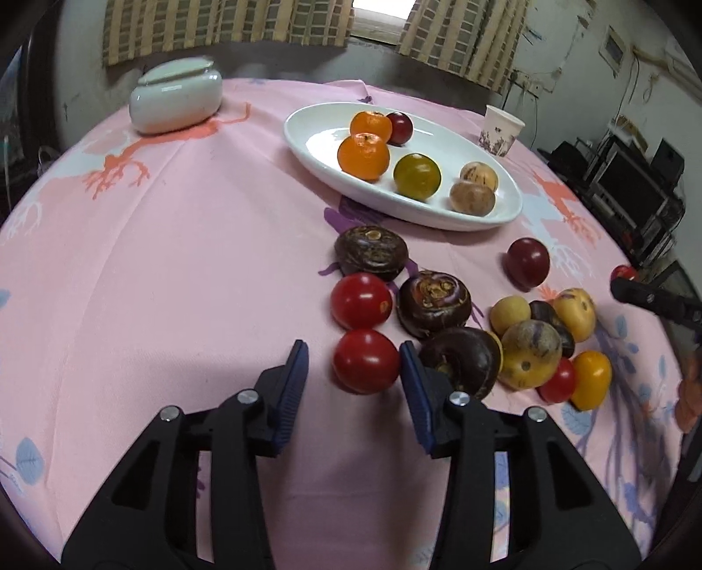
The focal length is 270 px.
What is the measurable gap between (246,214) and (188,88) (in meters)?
0.225

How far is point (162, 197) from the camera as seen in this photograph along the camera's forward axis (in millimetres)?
167

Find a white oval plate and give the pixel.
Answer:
(307, 144)

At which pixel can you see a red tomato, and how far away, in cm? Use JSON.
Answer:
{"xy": [366, 360], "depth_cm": 10.7}

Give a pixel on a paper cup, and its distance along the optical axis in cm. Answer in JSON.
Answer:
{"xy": [502, 129], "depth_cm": 33.0}

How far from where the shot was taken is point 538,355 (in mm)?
110

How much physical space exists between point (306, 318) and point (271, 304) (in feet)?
0.066

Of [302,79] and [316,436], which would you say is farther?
[302,79]

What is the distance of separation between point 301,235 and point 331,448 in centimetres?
12.7

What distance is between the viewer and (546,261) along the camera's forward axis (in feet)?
0.572

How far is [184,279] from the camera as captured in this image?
0.435 feet

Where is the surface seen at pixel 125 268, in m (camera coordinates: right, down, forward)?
(-0.140, -0.006, 0.124)

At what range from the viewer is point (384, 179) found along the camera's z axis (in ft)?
0.760

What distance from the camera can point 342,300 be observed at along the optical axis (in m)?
0.128

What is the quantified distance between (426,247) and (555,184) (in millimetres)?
413

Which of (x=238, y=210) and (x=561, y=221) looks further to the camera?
(x=561, y=221)

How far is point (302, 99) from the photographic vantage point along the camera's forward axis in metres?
0.340

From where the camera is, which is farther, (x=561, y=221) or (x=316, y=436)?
(x=561, y=221)

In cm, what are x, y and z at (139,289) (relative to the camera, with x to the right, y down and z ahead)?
(-12.1, 0.6, 12.0)

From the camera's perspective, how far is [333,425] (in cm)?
10.6

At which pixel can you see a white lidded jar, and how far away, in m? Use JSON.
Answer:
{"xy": [175, 98], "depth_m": 0.216}
